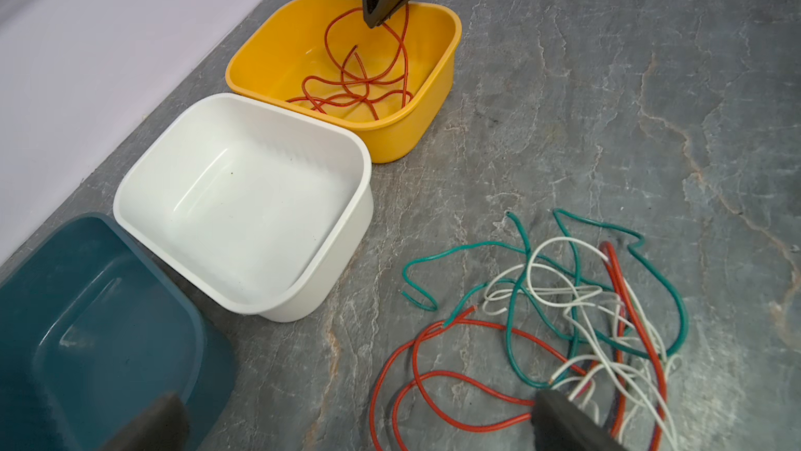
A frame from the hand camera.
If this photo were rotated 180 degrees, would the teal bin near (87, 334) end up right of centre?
yes
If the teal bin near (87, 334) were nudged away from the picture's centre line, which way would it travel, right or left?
left
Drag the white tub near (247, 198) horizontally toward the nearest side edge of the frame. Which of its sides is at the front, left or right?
left
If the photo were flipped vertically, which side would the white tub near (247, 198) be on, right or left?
left
